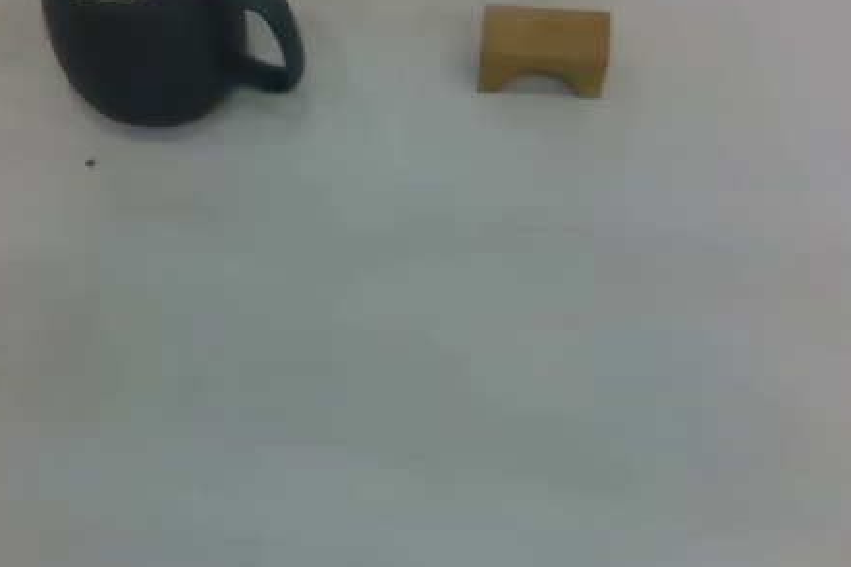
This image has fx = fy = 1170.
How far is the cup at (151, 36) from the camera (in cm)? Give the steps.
Actual size ~ 11.2 cm
Endpoints: (49, 36), (301, 36)
Size in pixels = 301 - 49 = 252 px
Distance = focal length * actual size / size in pixels = 1170 * 11.2 / 252 = 52.0 cm
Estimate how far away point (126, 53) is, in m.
0.511
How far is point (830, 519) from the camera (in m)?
0.479
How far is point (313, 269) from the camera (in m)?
0.537
